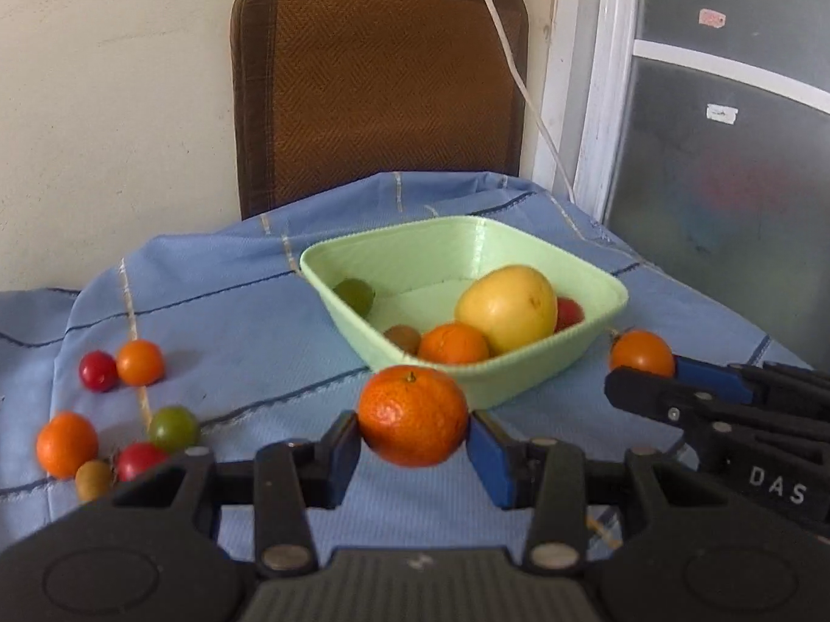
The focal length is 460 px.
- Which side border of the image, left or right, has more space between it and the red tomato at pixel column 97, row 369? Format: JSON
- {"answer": "right"}
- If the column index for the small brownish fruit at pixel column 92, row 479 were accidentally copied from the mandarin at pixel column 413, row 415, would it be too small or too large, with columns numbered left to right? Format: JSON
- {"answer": "too large"}
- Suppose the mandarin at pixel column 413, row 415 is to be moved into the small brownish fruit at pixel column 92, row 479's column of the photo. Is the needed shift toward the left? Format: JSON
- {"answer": "yes"}
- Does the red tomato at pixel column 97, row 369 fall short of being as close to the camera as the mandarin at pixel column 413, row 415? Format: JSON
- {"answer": "yes"}
